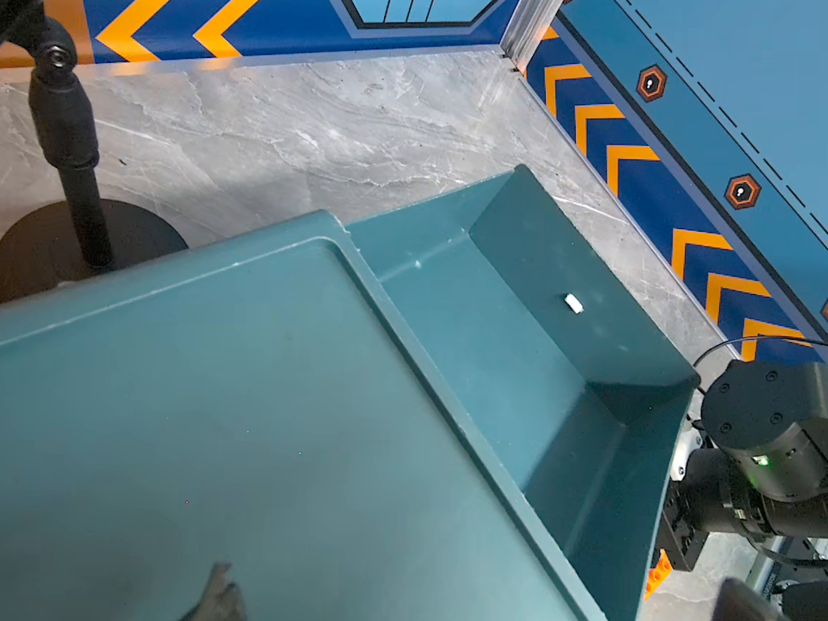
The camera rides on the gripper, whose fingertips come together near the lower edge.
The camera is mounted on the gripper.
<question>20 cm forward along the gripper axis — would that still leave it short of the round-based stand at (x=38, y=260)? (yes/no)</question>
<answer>yes</answer>
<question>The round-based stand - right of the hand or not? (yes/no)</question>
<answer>no</answer>
